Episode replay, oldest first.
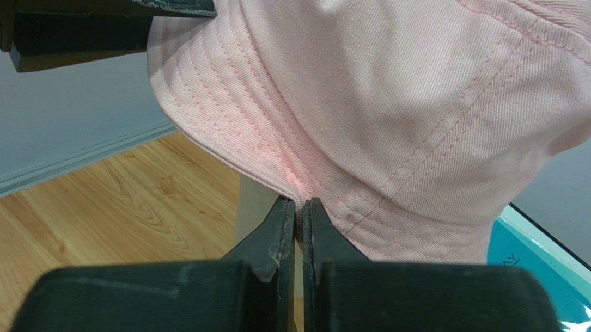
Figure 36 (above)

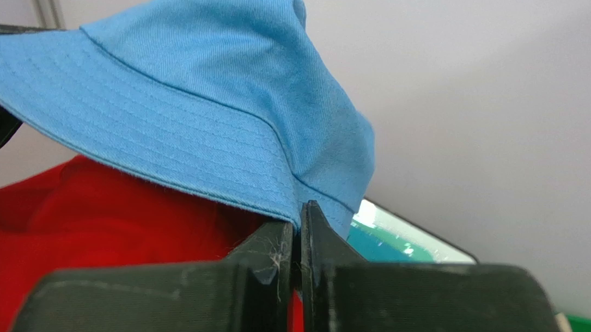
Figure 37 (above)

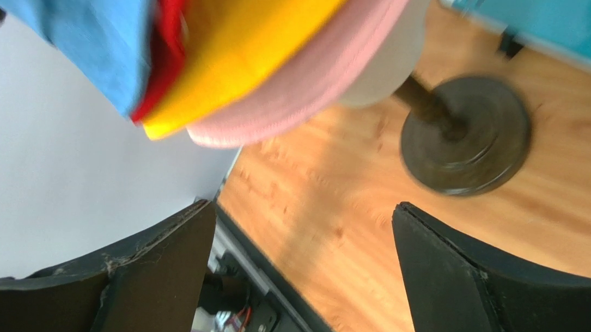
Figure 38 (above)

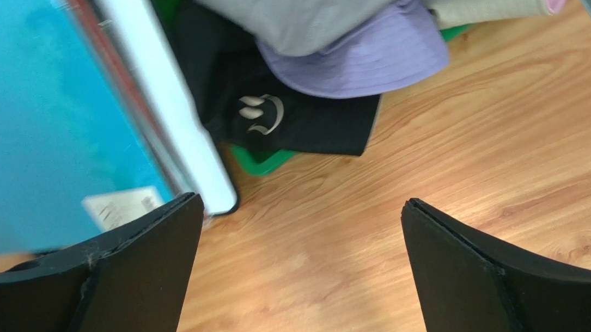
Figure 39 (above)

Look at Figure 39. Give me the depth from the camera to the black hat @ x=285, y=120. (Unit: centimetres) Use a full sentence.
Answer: From the lens, the black hat @ x=285, y=120 is about 30.7 cm away.
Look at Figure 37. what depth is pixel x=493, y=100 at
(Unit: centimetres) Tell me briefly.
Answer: Measured from the camera, pixel x=493, y=100 is 50.1 cm away.
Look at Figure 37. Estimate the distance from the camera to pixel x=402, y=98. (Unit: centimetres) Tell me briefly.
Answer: Judging by eye, pixel x=402, y=98 is 54.6 cm from the camera.
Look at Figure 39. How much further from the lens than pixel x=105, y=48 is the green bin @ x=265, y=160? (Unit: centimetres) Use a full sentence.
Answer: From the camera, the green bin @ x=265, y=160 is more distant than pixel x=105, y=48 by 6.1 cm.
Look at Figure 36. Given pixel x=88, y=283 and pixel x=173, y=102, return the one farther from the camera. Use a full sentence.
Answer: Of pixel x=88, y=283 and pixel x=173, y=102, the more distant from the viewpoint is pixel x=173, y=102.
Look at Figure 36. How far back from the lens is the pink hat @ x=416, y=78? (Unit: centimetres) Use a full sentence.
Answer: The camera is separated from the pink hat @ x=416, y=78 by 13.6 cm.
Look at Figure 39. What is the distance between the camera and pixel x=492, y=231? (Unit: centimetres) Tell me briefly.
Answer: Pixel x=492, y=231 appears at a camera distance of 33.0 cm.
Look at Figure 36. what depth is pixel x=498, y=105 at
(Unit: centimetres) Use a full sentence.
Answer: From where the picture was taken, pixel x=498, y=105 is about 13.4 cm away.
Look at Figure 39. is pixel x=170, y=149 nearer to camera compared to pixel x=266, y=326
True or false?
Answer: True
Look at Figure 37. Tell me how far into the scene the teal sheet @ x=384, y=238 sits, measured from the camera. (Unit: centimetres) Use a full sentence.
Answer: From the lens, the teal sheet @ x=384, y=238 is about 55.0 cm away.
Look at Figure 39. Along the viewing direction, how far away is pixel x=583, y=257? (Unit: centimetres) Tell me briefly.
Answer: The depth of pixel x=583, y=257 is 30.9 cm.
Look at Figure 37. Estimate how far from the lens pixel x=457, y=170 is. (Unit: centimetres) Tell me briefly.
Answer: Pixel x=457, y=170 appears at a camera distance of 58.0 cm.
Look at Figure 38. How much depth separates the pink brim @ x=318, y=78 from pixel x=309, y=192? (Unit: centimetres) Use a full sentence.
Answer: Compared with the pink brim @ x=318, y=78, pixel x=309, y=192 is farther from the lens by 42.9 cm.
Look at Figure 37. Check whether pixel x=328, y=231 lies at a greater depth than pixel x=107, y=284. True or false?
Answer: True
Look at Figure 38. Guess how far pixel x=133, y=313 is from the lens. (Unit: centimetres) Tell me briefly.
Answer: Pixel x=133, y=313 has a depth from the camera of 8.2 cm.
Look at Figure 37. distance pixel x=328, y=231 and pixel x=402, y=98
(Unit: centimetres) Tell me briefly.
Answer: Pixel x=328, y=231 and pixel x=402, y=98 are 48.4 cm apart.
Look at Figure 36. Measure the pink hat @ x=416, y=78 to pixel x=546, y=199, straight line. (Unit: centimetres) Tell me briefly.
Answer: The pink hat @ x=416, y=78 and pixel x=546, y=199 are 53.6 cm apart.
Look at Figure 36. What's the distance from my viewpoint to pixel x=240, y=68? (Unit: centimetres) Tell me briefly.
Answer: Judging by eye, pixel x=240, y=68 is 15.8 cm from the camera.
